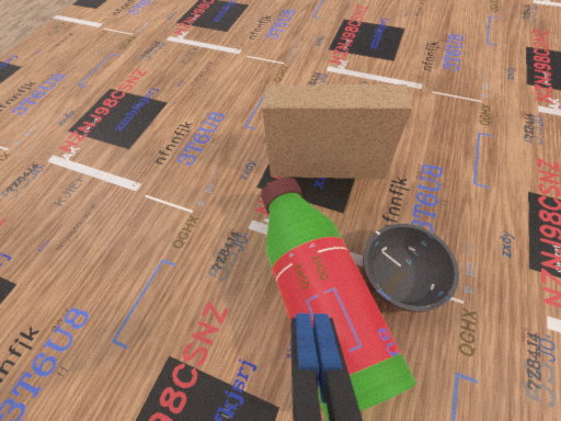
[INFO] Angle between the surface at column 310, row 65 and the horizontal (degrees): 0
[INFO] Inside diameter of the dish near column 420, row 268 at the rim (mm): 56
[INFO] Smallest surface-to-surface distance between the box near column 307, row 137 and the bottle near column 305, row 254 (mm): 26
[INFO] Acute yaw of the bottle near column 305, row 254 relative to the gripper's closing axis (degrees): 70
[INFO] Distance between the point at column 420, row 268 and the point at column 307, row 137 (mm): 126
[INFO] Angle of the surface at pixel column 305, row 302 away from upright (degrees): 52
